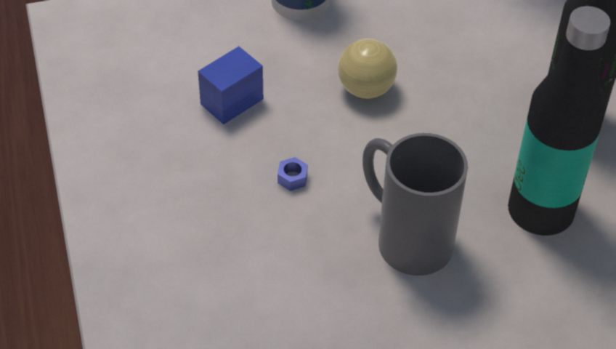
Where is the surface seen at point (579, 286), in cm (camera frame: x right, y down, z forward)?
(23.2, 9.5, 105.1)

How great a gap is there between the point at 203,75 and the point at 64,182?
160mm

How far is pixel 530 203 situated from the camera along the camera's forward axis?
3.476 ft

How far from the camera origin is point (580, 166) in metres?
1.018

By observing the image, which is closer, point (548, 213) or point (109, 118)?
point (548, 213)

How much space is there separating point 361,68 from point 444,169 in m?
0.160

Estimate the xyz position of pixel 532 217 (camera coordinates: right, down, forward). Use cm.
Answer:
(19.5, 3.7, 107.0)

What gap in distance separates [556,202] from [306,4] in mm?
345

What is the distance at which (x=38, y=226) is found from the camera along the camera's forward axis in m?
2.169

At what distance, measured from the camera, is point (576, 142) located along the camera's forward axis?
3.245 feet

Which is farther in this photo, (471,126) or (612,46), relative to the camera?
(471,126)

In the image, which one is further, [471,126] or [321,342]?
[471,126]

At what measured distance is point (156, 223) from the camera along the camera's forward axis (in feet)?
3.568

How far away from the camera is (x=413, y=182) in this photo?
105.8 cm

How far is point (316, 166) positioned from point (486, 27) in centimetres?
25.3

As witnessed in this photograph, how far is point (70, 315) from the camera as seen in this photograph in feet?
6.730

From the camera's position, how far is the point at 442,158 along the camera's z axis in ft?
3.365
